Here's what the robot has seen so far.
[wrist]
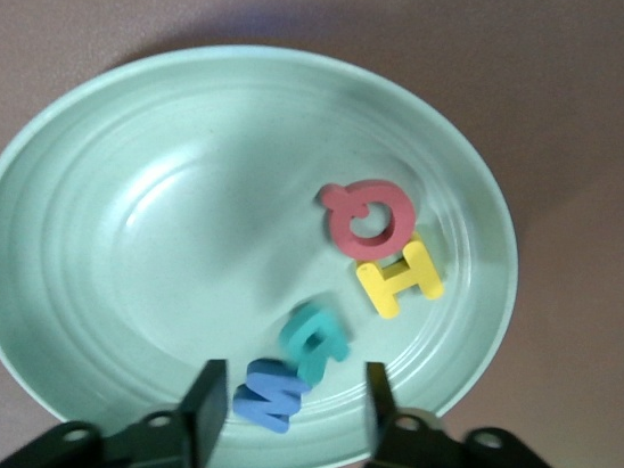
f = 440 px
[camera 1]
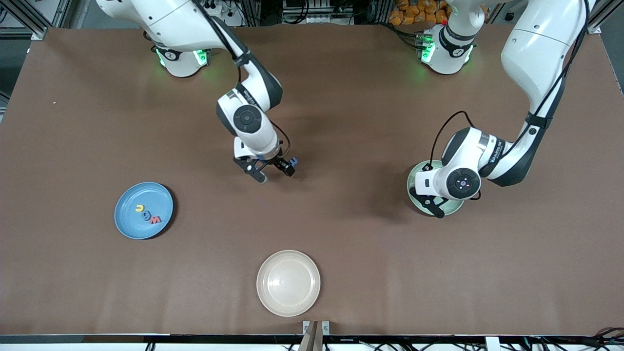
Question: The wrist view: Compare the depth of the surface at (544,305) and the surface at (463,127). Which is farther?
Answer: the surface at (544,305)

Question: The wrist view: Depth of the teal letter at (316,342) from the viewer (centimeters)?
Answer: 19.3cm

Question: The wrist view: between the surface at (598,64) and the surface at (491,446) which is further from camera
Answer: the surface at (598,64)

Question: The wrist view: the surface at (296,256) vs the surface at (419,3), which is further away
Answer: the surface at (296,256)

